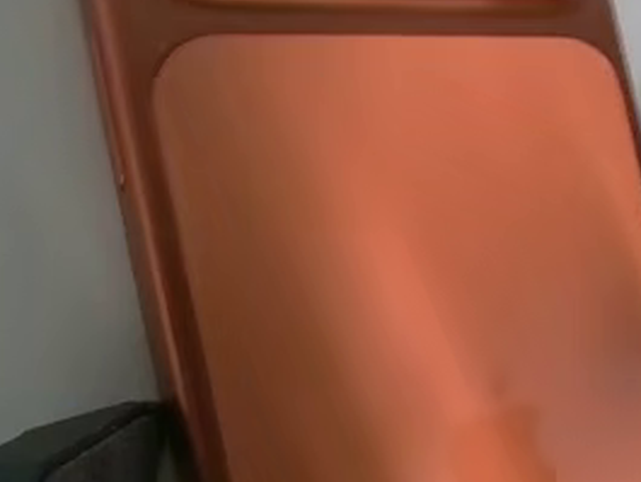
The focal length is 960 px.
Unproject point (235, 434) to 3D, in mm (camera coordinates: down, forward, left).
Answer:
(18, 88, 8)

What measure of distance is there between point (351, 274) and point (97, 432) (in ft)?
0.10

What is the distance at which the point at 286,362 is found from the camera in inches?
3.68

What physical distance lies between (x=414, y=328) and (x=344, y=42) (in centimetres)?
3.1

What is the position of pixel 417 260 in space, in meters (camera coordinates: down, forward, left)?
(0.002, 0.100, -0.010)

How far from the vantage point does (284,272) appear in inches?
3.68

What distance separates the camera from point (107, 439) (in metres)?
0.08

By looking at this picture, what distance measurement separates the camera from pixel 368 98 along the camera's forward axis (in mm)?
104

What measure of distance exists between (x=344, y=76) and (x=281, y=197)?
1.6 cm

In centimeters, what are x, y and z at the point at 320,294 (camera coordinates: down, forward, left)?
(0.5, 9.4, 0.0)

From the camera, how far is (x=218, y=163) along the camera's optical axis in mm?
93

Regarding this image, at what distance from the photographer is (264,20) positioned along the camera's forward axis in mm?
100

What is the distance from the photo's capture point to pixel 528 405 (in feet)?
0.36

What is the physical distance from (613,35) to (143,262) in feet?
0.23

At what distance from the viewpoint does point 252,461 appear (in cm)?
8.9

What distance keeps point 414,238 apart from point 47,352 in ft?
0.13

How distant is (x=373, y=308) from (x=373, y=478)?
0.72 inches

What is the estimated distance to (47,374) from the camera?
0.10 m
